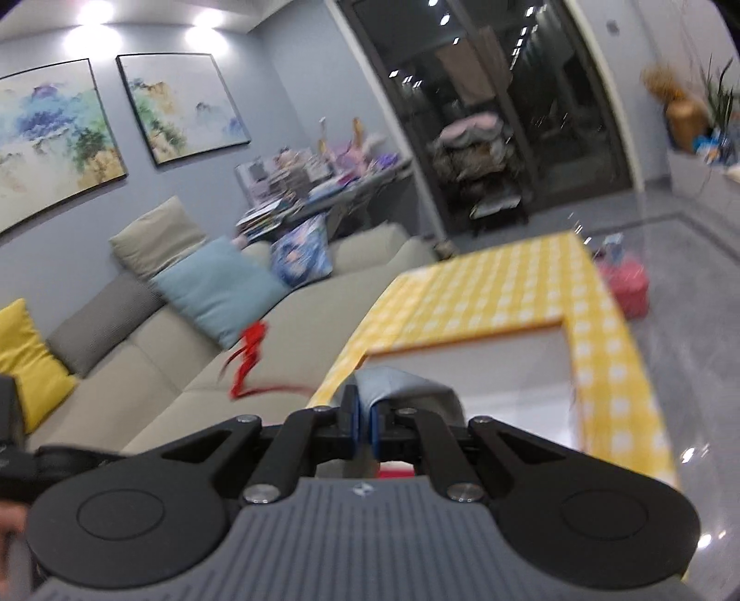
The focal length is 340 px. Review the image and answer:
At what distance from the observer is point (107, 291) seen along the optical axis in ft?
3.56

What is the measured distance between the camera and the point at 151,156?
137.1 cm

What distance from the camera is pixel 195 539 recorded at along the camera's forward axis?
0.04m

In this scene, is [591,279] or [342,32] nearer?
[591,279]

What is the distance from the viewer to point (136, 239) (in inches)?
47.46

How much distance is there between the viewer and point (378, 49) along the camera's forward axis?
84.75 inches

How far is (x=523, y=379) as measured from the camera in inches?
17.47

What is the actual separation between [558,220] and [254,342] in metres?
2.09

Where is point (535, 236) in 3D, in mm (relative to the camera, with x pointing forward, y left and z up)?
(2011, -1107, 486)

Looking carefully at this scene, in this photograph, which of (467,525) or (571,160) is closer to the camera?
(467,525)

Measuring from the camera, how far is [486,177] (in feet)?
7.37

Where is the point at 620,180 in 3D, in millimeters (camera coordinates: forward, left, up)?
(1998, -1987, 1009)

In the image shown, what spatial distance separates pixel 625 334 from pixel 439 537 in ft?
1.86

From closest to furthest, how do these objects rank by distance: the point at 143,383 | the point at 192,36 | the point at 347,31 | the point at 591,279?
1. the point at 591,279
2. the point at 143,383
3. the point at 192,36
4. the point at 347,31

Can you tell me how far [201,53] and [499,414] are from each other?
8.474 ft

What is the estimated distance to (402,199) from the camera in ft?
8.63

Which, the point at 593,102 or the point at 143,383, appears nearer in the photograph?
the point at 143,383

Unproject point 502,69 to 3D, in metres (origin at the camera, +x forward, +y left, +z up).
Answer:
(1.967, -1.025, 1.798)

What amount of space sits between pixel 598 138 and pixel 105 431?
3.34 m

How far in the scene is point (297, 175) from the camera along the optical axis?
2.04 meters

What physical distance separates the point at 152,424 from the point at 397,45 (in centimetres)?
284.6

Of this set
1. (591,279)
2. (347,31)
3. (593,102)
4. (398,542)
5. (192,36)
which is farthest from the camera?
(347,31)

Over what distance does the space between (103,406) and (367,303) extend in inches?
37.02
